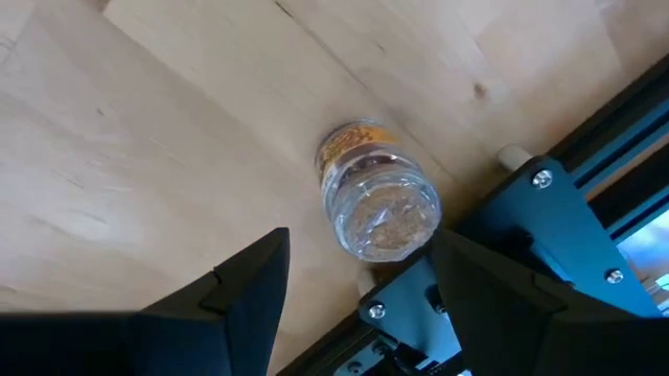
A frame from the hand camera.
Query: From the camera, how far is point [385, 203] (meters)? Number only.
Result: 0.114
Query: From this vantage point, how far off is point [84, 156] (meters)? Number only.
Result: 0.142
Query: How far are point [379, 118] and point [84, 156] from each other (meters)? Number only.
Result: 0.128
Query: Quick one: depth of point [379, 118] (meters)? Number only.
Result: 0.156
